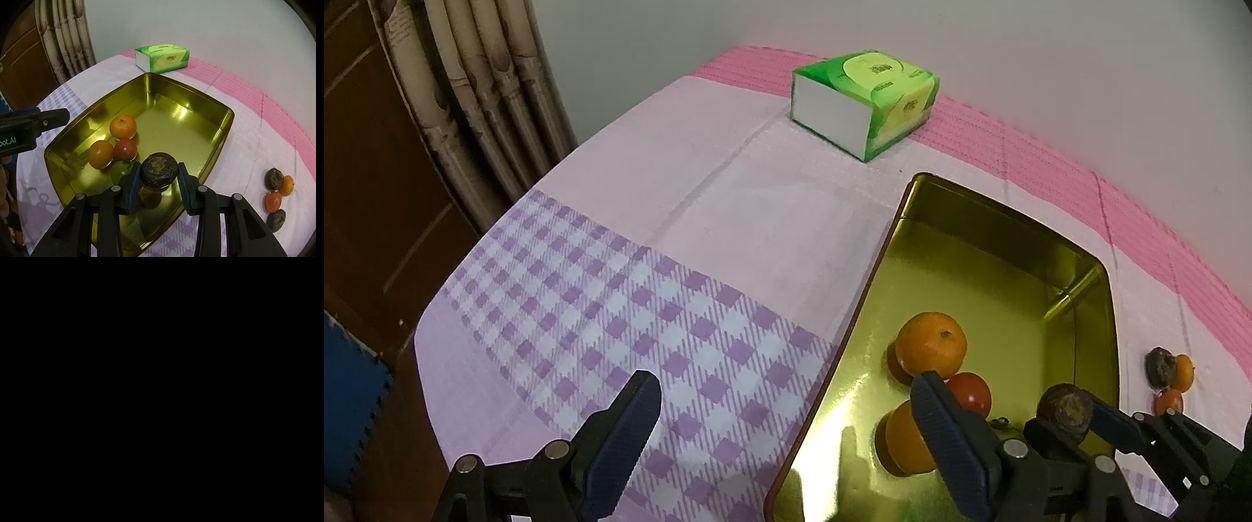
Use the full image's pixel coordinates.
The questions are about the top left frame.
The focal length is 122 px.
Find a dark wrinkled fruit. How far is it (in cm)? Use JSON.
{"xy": [158, 172], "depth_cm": 10.0}
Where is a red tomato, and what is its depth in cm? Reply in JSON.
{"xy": [125, 148], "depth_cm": 14.6}
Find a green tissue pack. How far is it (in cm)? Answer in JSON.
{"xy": [161, 57], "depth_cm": 26.5}
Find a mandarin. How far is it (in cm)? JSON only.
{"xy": [122, 126], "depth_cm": 16.0}
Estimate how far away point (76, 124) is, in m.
0.15
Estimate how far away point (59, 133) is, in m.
0.13
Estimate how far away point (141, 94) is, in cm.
23.7
